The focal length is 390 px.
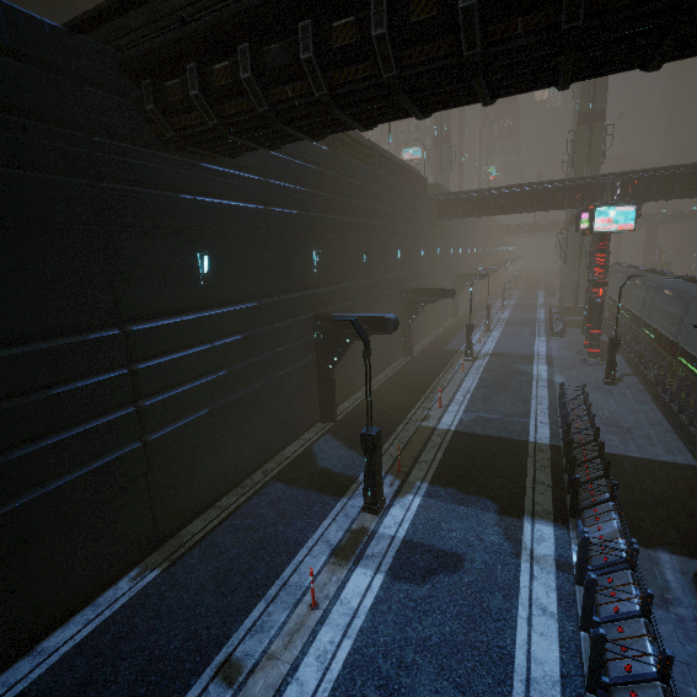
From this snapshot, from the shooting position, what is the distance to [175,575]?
9.32 metres

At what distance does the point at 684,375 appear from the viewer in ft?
65.1

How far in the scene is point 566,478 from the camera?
41.9 ft

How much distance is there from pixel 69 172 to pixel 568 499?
15.0 meters

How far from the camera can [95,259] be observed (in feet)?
27.7

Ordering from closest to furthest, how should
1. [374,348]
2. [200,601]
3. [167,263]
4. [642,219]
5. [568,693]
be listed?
[568,693], [200,601], [167,263], [374,348], [642,219]

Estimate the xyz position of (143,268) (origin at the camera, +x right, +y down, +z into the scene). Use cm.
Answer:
(-509, -197, 954)

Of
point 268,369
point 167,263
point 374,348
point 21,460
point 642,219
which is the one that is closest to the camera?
point 21,460

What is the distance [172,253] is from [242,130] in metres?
3.60

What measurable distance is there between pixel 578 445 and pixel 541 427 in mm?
2685

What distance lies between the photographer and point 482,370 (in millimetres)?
24640

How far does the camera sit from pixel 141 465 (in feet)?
31.4

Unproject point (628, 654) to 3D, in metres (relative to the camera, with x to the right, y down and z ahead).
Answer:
(4.67, 5.12, 6.75)

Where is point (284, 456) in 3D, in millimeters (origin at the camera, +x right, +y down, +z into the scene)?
(-2460, 4115, 14872)

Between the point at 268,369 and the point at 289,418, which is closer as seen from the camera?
the point at 268,369

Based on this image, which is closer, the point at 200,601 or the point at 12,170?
the point at 12,170

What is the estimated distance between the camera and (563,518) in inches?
432

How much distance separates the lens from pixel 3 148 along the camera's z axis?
21.9 ft

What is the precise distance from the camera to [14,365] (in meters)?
7.01

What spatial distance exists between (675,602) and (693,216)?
85979mm

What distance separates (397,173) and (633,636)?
26.1 meters

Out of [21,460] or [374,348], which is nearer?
[21,460]

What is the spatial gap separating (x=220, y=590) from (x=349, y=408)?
11.2 meters
